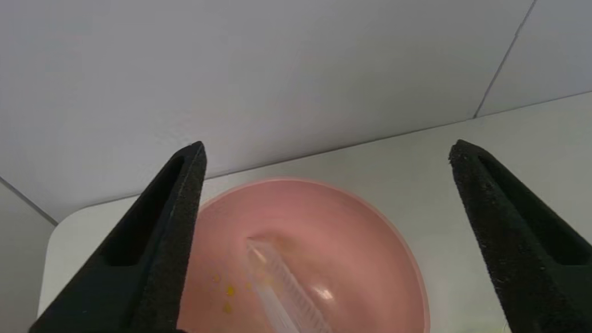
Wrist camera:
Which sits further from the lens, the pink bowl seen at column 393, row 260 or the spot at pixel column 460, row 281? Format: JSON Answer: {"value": "spot at pixel column 460, row 281"}
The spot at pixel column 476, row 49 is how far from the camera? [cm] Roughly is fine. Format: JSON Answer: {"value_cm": 29}
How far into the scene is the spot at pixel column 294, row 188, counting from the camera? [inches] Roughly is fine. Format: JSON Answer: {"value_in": 10}
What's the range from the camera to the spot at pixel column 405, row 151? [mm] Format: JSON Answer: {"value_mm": 349}
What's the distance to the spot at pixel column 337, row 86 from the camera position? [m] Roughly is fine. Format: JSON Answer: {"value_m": 0.28}
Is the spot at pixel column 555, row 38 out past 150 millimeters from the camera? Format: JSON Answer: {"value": true}
